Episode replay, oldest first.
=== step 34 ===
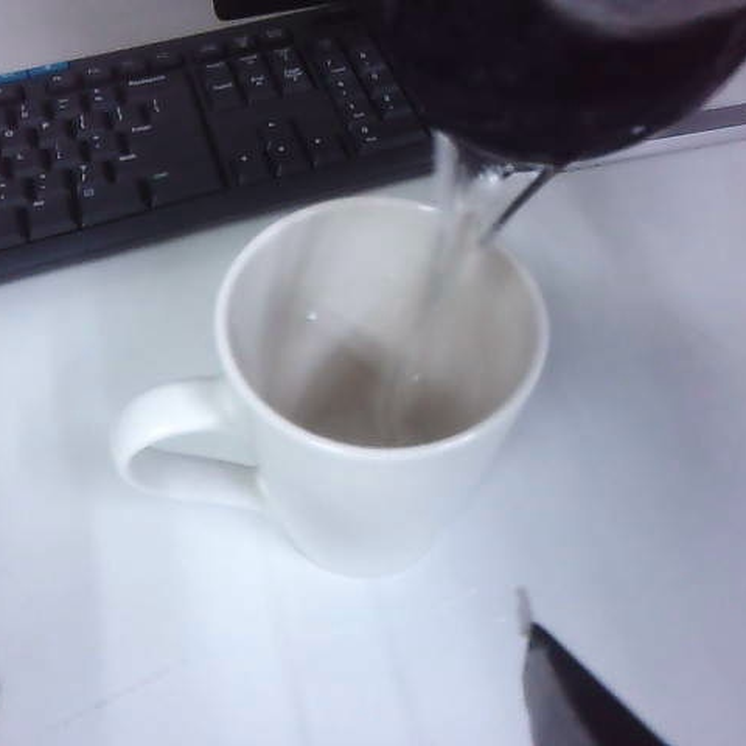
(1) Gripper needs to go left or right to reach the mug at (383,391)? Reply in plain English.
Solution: That's right.
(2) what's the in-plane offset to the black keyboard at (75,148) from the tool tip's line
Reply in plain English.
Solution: Go 0.117 metres left and 0.006 metres up.
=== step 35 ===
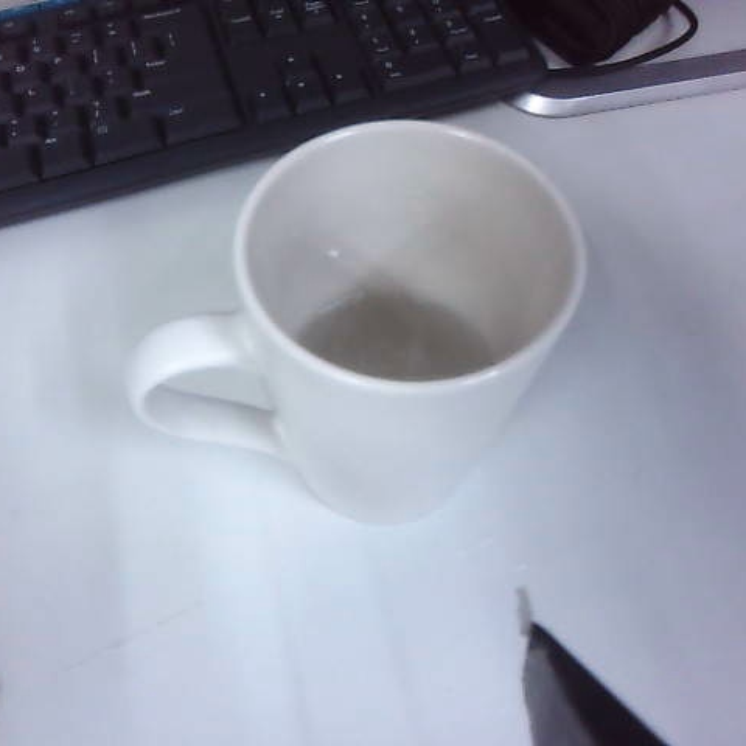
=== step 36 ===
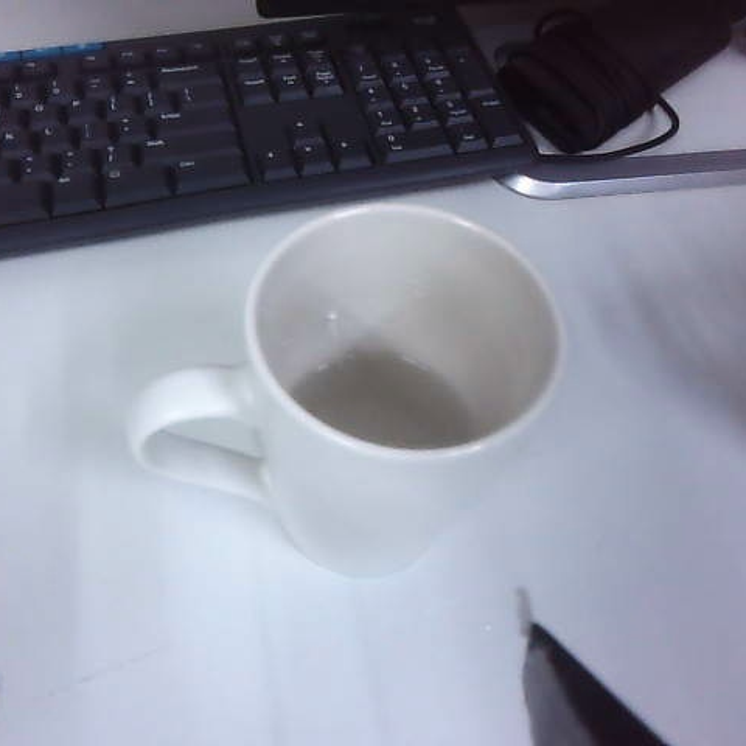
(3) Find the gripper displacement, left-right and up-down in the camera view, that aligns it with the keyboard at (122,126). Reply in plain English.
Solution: Move the gripper 0.095 metres left and 0.015 metres up.
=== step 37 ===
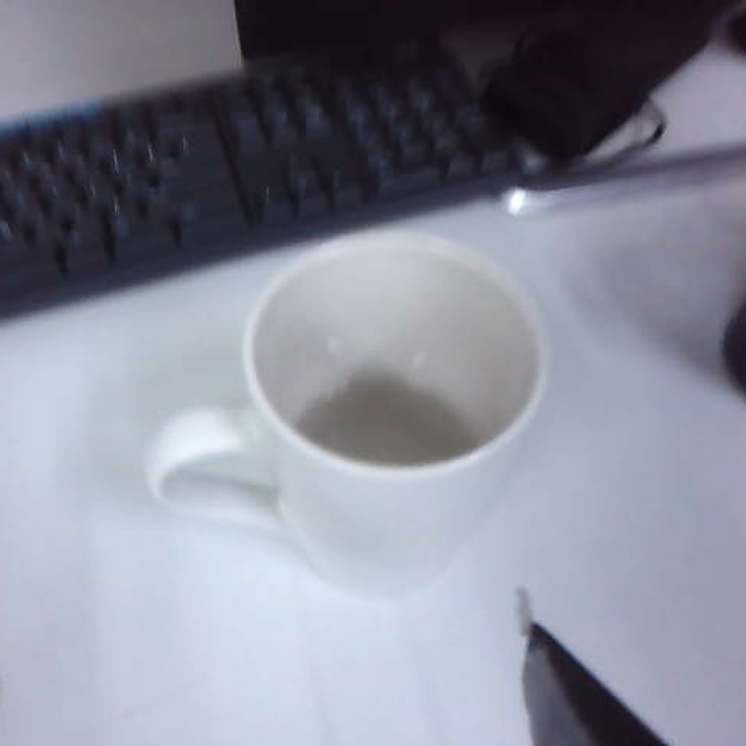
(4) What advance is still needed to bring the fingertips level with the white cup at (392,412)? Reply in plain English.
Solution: 0.177 metres from the fingertips.
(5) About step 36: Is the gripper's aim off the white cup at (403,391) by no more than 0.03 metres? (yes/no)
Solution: no
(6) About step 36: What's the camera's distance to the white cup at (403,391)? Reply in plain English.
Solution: Depth: 0.270 metres.
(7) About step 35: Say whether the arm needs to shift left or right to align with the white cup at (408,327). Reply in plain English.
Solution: It's right for the white cup at (408,327).
